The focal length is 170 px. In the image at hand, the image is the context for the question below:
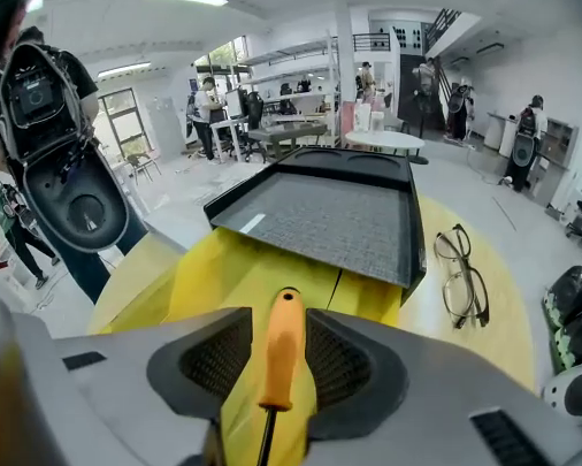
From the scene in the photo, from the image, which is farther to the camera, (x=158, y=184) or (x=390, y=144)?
(x=158, y=184)

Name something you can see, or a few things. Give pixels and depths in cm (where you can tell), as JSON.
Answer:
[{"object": "round yellow bench", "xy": [513, 305]}, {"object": "black tray", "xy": [324, 218], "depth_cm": 17.4}, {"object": "shallow yellow tray", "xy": [243, 269]}, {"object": "screwdriver", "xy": [278, 350]}]

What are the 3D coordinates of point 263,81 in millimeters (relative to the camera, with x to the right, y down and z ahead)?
(-489, -2994, 2755)

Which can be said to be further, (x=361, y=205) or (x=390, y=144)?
(x=390, y=144)

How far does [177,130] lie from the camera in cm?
470.9

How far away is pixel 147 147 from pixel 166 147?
0.808 metres

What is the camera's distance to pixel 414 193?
16.4 cm

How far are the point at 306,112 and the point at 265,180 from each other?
488.5 cm

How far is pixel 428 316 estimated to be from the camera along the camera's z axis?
150 millimetres

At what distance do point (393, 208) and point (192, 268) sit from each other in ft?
0.739

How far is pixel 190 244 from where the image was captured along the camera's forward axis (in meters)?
0.207

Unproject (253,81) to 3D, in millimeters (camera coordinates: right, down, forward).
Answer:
(-666, -2876, 2622)

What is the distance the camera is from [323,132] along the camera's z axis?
154.7 cm

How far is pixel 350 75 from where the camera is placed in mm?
2248

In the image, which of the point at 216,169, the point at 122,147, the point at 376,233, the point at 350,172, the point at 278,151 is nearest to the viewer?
the point at 376,233

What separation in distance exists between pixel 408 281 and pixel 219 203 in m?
0.201

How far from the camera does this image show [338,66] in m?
2.267

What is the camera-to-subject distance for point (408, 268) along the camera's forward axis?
0.119 metres
